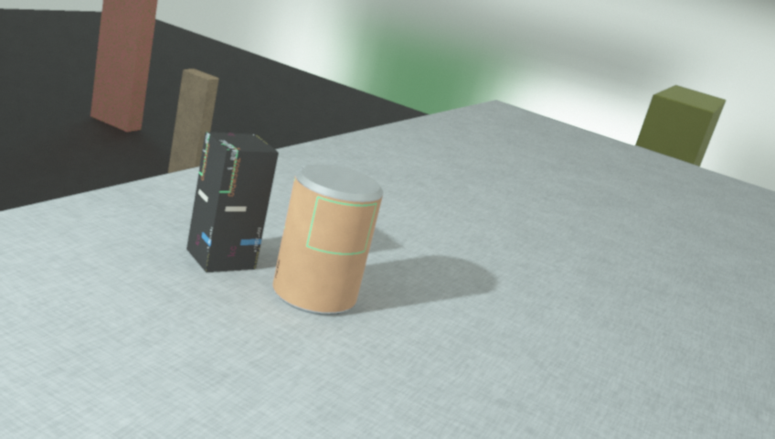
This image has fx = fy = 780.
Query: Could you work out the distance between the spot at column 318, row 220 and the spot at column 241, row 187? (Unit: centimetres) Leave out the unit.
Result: 8
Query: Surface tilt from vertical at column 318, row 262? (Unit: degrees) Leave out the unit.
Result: 0
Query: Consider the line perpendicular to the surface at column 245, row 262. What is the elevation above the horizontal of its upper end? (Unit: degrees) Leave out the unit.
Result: 0
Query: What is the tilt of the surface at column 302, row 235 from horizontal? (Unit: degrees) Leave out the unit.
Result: 90
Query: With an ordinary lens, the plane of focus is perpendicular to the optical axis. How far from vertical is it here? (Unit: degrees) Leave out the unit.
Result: 20
